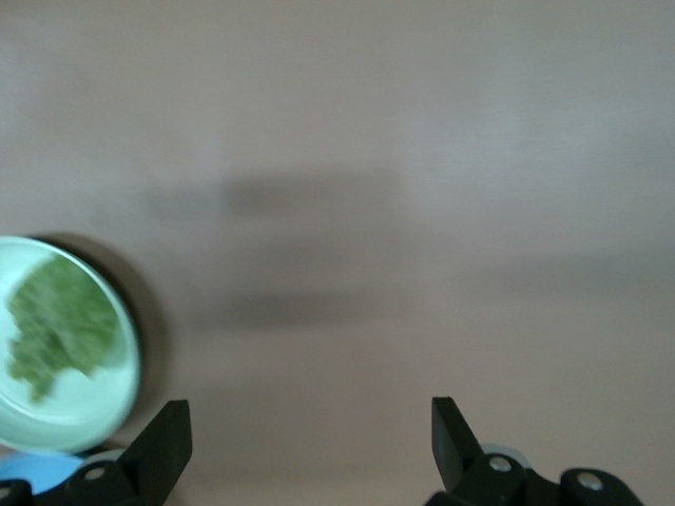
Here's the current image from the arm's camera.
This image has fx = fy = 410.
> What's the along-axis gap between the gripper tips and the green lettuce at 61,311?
To be level with the green lettuce at 61,311, the gripper must still advance 18.8 centimetres.
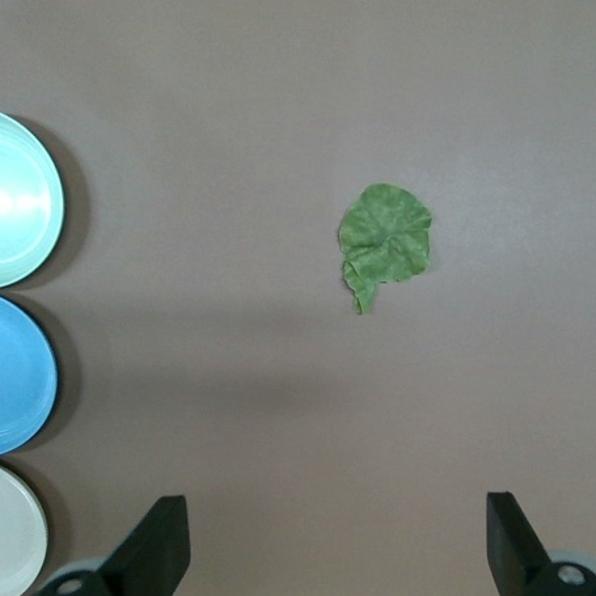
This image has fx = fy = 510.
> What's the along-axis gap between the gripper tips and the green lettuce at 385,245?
To be level with the green lettuce at 385,245, the gripper must still advance 43.1 centimetres.
